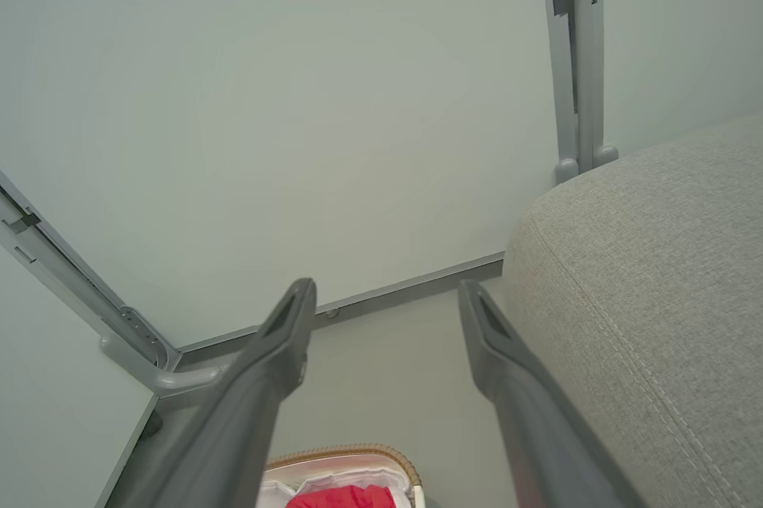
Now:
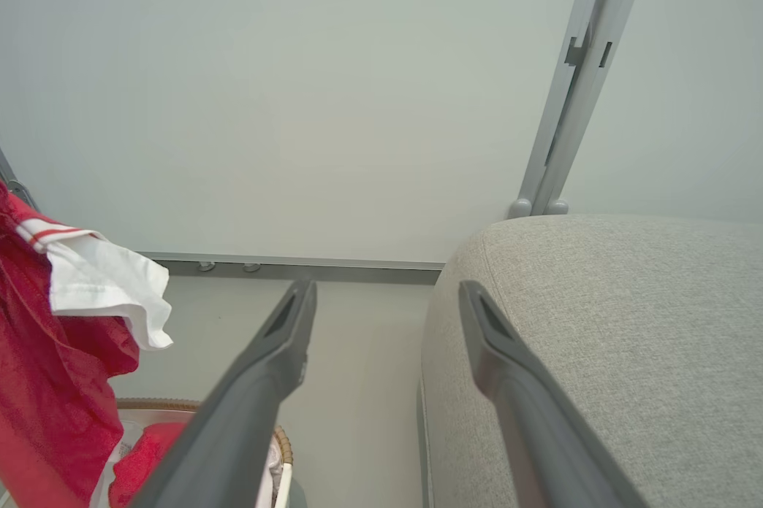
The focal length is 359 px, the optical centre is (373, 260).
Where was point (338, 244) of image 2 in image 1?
[401, 267]
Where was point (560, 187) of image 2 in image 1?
[600, 131]
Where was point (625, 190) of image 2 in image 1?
[674, 107]
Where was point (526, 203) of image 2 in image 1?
[570, 162]
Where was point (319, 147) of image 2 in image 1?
[352, 187]
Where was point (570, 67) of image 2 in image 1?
[562, 16]
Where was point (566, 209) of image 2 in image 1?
[615, 153]
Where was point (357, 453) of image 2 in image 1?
[485, 462]
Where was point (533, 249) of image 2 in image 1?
[584, 211]
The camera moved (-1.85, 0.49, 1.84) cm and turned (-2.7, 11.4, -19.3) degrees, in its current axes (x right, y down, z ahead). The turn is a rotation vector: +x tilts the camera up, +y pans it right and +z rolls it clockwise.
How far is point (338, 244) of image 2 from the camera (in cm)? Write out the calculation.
In image 1: (401, 267)
Lens distortion: small
With the camera's turn undone = (401, 267) rotated by (2.7, -11.4, 19.3) degrees = (330, 247)
Parallax in x = 330 − 338 = -8 px, too small to triangulate
Estimated depth ≈ 74.3 cm
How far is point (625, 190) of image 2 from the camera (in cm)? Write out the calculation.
In image 1: (674, 107)
Lens distortion: too large to triangulate
Estimated depth ≈ 65.6 cm
